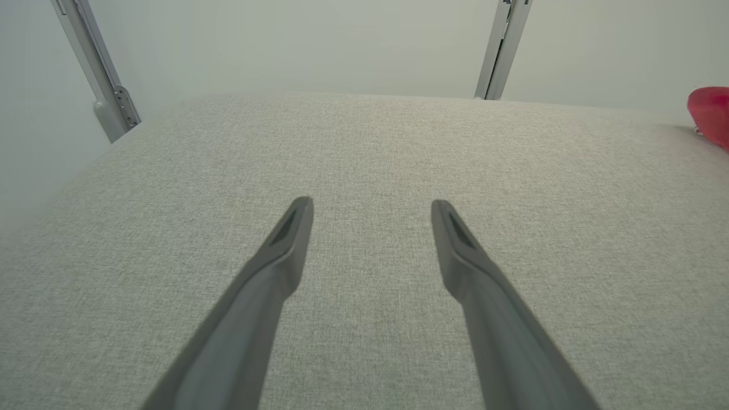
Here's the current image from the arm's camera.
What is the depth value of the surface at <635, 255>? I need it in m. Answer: 0.217
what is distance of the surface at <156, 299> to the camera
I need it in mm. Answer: 183
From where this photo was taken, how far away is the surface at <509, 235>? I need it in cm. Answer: 22.6
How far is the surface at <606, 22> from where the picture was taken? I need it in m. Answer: 0.682
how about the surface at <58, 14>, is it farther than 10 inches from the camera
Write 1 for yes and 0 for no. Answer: 1
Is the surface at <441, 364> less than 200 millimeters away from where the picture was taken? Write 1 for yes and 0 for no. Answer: 1
